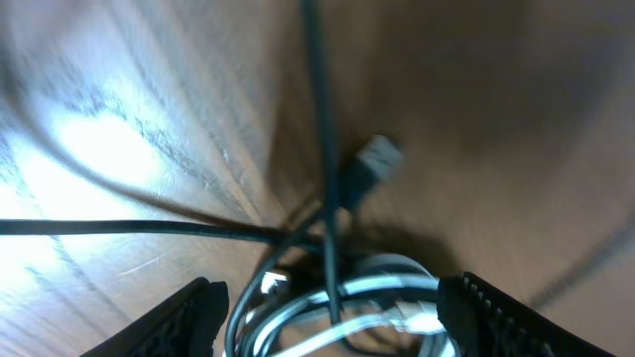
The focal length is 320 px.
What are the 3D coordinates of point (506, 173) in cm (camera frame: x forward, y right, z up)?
(14.9, 8.7, 0.3)

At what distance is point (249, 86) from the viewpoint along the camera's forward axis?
11.2 centimetres

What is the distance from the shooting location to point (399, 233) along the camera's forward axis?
6.02 inches

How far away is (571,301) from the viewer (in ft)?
0.669

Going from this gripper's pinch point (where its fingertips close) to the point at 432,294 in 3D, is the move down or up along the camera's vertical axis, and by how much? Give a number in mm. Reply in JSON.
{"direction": "down", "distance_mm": 19}

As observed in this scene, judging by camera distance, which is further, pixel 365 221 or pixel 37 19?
pixel 365 221

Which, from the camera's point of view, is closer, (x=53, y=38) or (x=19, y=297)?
(x=53, y=38)

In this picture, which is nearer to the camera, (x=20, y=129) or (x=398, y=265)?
(x=20, y=129)

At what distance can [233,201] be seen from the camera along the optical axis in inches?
5.13

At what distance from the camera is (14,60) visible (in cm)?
9.7

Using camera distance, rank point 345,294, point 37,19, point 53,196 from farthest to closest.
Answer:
point 345,294 → point 53,196 → point 37,19

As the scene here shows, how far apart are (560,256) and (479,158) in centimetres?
9.4

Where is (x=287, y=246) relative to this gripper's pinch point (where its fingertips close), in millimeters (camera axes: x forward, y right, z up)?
(48, -14, 4)

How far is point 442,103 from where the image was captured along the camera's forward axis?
0.420ft

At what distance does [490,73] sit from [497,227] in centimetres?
7.9

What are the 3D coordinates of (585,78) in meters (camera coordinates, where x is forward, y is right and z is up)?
(0.135, 0.113, 0.043)

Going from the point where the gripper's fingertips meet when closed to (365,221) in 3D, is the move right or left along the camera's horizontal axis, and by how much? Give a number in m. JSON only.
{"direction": "right", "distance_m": 0.021}

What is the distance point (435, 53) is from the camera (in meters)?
0.119

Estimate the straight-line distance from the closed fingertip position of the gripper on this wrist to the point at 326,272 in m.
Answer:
0.051

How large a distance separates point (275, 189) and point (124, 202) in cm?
5.7

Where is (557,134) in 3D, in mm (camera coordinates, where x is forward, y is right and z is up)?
(145, 108, 21)

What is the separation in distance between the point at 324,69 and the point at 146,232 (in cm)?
9.5

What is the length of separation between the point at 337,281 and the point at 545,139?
0.373 ft

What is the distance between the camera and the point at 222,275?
14.5 cm

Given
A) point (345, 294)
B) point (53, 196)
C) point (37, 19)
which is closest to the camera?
point (37, 19)

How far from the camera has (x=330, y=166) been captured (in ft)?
0.430

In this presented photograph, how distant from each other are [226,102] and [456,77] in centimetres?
8.8
